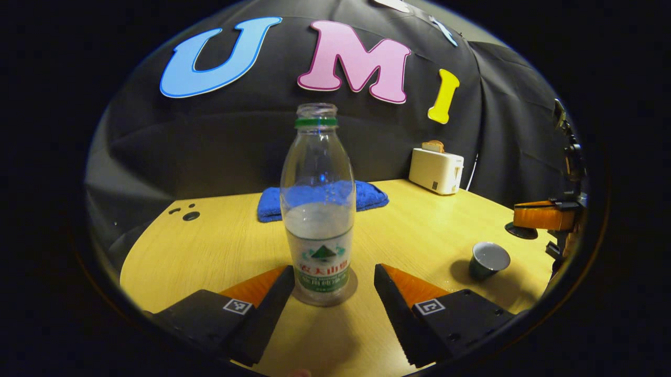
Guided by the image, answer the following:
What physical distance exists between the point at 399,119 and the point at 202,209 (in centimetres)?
69.0

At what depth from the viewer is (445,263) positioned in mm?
219

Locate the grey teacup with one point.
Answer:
(487, 259)

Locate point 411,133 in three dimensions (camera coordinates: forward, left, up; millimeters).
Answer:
(538, -281, 243)

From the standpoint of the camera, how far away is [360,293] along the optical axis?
18.0 centimetres

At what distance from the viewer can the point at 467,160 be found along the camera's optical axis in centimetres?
60.8

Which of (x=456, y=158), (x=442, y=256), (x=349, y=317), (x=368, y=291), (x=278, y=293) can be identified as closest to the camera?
(x=278, y=293)

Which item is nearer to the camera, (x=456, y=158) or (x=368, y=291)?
(x=368, y=291)

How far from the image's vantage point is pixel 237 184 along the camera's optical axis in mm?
440

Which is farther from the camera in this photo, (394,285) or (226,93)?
(226,93)

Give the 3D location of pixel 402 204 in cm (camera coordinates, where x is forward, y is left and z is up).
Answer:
(43.7, -18.5, -4.3)

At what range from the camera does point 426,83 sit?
0.427 m

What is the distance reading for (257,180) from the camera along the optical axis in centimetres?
45.8

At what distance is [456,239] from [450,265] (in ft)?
0.317

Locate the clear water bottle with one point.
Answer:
(317, 210)

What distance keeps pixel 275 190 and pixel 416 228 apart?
370 millimetres

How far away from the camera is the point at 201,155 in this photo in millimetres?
348

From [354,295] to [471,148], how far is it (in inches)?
33.70

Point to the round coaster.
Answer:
(352, 285)

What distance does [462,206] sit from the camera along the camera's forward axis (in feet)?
1.463
